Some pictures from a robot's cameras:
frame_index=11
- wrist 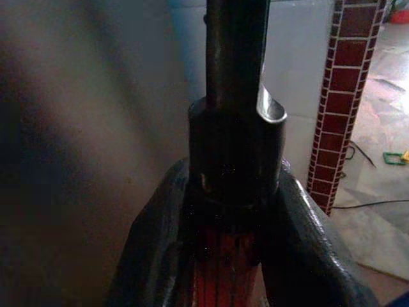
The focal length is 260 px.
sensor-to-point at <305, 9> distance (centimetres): 44.4
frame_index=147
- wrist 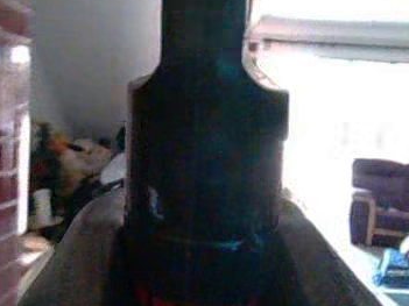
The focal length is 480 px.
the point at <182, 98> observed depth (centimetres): 6.2
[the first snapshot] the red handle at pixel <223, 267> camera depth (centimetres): 7.8
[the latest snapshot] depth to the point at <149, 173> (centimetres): 6.5
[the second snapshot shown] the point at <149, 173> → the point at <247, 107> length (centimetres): 1.6
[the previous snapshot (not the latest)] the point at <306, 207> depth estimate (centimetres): 6.3
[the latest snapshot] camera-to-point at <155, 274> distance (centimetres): 6.6
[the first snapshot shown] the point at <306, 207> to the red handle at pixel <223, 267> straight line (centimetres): 3.2
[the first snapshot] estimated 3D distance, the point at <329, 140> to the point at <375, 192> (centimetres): 53.9
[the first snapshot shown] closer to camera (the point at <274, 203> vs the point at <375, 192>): point at <274, 203>
